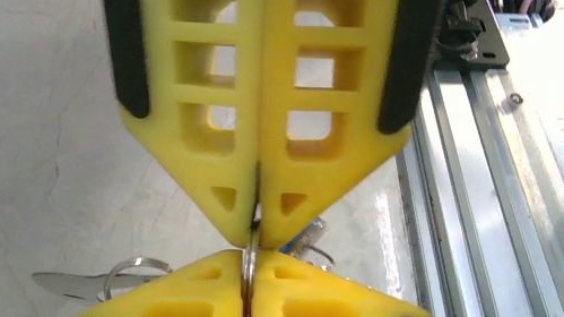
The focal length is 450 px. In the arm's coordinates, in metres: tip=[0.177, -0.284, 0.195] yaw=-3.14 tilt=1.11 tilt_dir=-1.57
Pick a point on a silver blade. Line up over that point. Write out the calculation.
Silver blade: pixel (85, 289)
Going straight down, the gripper lands at: (247, 275)
Offset right in the image ≈ -0.094 m
Offset up in the image ≈ 0.045 m (measured in the arm's xy plane; from this camera angle, the point appears below the landing spot)
Image right, in the arm's axes = (cos(yaw), sin(yaw)) = (cos(-3.14), sin(-3.14)) = (-1.000, -0.002)
Image up, in the arm's axes = (-sin(yaw), cos(yaw)) = (0.002, -1.000)
Move = offset right × image right + offset up × image up = -0.094 × (-1.000, -0.002) + 0.045 × (0.002, -1.000) = (0.094, -0.045) m
New position = tip + move = (0.177, -0.284) + (0.094, -0.045) = (0.271, -0.329) m
Distance to move = √(0.094² + (-0.045)²) = 0.104 m
Lined up before moving (within 0.02 m)? 0.104 ≥ 0.02, so no
